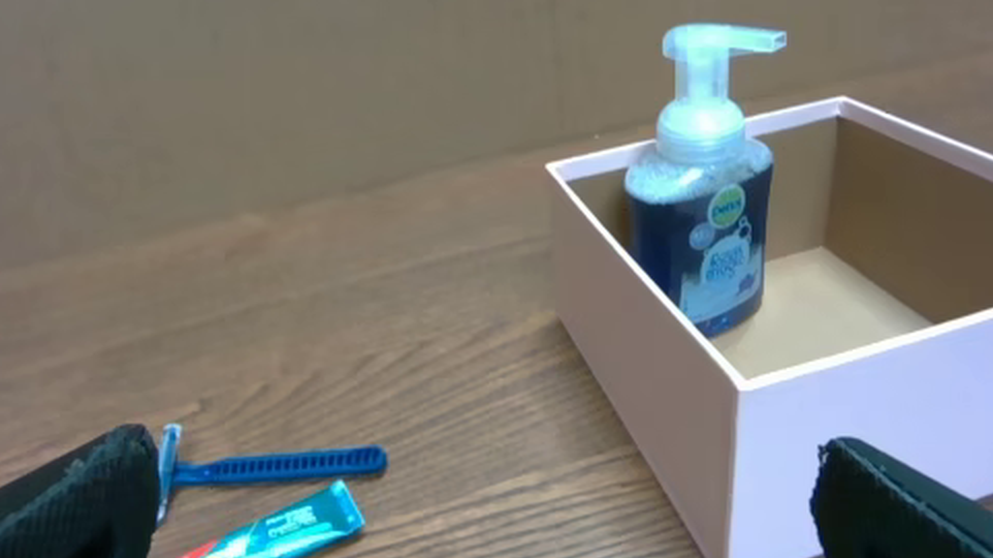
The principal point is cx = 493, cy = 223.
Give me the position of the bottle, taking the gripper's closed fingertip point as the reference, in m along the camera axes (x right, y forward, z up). (0.098, 0.222, 0.055)
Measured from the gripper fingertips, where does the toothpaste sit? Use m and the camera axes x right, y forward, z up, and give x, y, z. (-0.075, 0.193, -0.096)
